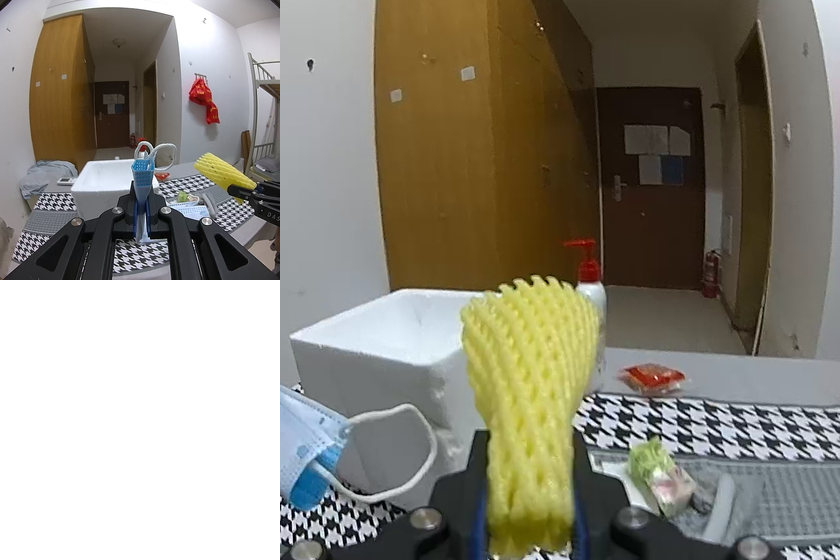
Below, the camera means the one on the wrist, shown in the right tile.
How far is the grey sock at [722, 499] from me, looking through this camera?

Estimated at 0.28 metres.

Am I right that the green-pink packet at [659, 479] is closer to the camera than the red packet at [654, 379], or not? True or false?

true

Camera-to-spot at pixel [710, 231] range?

It's about 3.77 metres away.

Tell me how far into the scene the spot at pixel [691, 156] sits, measured from the camera.

3.65 metres from the camera.

Between the spot at pixel [599, 487] and the green-pink packet at [659, 479], what's the distance?

Estimated: 0.26 metres.

i need the depth for the spot at pixel [705, 245]

Estimated at 3.81 metres.

In this picture, how far from the camera is the spot at pixel [599, 487]?

Depth: 0.08 metres.

Hey, which is nearer the camera, the spot at pixel [731, 38] or the spot at pixel [785, 50]?

The spot at pixel [785, 50] is in front.

